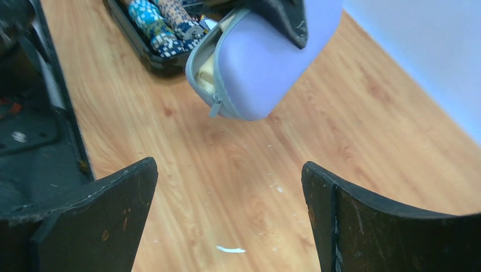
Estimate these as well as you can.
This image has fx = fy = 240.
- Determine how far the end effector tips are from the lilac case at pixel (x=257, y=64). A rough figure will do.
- Approx. 8 centimeters
